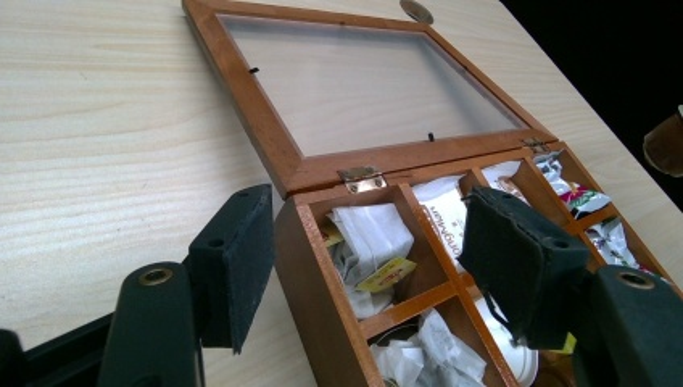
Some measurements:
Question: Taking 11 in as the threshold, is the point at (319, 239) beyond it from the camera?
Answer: nope

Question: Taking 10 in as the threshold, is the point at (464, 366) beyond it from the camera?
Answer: nope

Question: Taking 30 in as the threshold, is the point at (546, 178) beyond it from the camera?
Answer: nope

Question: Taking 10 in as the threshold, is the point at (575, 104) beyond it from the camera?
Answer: yep

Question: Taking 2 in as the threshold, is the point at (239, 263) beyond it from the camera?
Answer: yep

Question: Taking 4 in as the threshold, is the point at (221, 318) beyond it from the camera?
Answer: nope

